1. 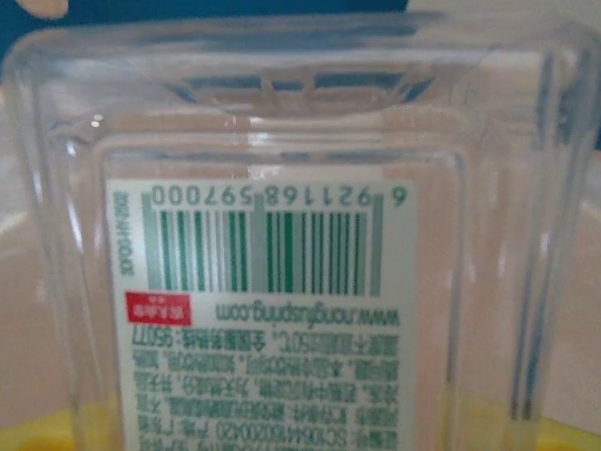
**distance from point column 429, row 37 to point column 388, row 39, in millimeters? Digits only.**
24

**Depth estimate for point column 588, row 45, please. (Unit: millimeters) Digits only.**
276

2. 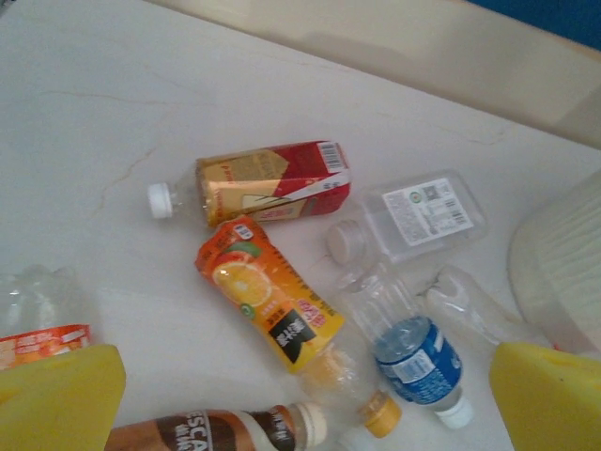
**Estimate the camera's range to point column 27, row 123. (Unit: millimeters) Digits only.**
359

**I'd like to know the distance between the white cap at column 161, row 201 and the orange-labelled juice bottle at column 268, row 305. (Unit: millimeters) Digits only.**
127

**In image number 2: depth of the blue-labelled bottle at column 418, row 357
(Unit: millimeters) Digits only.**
288

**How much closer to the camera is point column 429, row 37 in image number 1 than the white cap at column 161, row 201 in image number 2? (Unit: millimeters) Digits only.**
50

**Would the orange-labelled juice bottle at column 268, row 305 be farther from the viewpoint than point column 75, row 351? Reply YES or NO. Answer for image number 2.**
YES

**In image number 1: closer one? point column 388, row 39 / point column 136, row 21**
point column 388, row 39

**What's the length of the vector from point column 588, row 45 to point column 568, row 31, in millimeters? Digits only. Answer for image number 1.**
16

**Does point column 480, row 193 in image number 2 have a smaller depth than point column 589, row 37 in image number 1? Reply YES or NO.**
NO

